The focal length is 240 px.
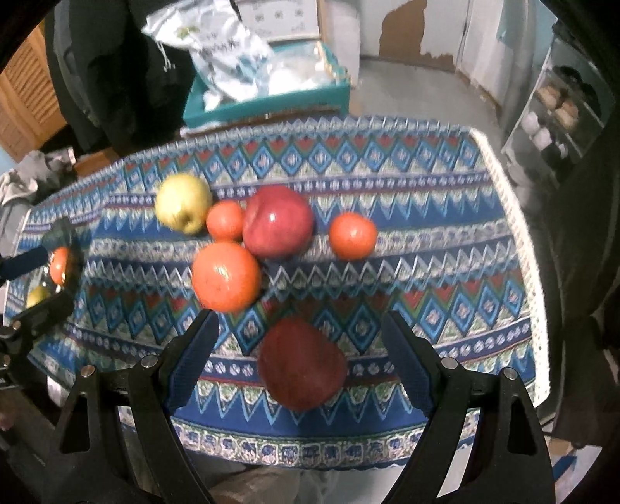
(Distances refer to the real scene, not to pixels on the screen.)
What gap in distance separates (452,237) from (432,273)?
0.173 ft

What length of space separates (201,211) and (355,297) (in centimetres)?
18.2

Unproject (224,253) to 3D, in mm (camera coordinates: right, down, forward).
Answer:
(-64, 2, 198)

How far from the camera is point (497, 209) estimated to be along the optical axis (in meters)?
0.218

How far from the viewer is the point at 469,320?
0.629ft

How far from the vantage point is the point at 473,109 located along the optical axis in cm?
86.4

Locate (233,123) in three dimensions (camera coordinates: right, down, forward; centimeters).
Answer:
(-13.5, -25.8, 42.6)

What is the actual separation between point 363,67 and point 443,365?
152.3cm

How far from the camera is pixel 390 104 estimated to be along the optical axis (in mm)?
886

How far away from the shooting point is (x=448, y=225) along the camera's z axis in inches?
9.32

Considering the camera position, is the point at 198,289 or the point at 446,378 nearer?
the point at 446,378

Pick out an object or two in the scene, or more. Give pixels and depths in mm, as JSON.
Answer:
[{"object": "yellow-green apple", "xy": [183, 203], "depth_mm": 224}, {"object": "blue patterned cloth", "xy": [445, 248], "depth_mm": 227}, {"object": "dark red apple", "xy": [303, 364], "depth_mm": 142}, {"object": "shiny red apple", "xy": [277, 221], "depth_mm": 199}]

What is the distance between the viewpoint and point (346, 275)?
0.775 ft

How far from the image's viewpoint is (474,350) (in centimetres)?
17.7

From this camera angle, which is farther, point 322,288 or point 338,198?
point 338,198

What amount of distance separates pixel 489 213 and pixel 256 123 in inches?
17.31

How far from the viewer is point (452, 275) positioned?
214 millimetres
